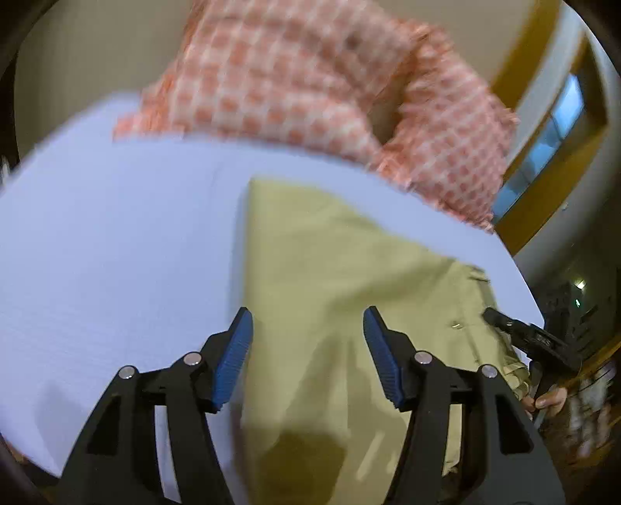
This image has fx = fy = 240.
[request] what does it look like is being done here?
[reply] someone seems to be folding or laying out a piece of clothing on a bed using hand-held grippers.
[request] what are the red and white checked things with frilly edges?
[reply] they're pillows with ruffled edges.
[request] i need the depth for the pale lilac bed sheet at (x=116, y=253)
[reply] roughly 5.2 in
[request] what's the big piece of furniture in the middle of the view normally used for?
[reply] sleeping or resting
